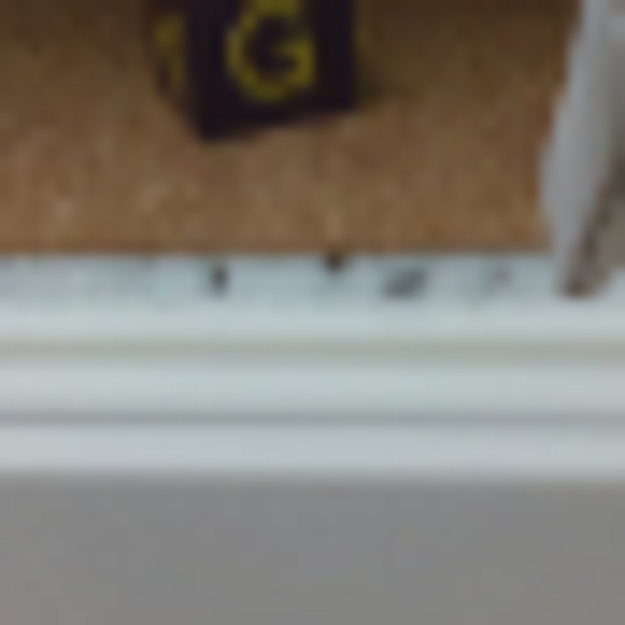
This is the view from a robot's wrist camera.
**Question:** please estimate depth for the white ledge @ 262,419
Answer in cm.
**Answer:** Approximately 25 centimetres

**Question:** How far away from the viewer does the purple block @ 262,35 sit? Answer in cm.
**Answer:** Approximately 30 centimetres

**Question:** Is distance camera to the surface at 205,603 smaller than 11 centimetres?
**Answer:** No

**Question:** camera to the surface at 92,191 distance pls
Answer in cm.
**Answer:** Approximately 29 centimetres

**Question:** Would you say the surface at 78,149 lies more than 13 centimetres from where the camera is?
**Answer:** Yes

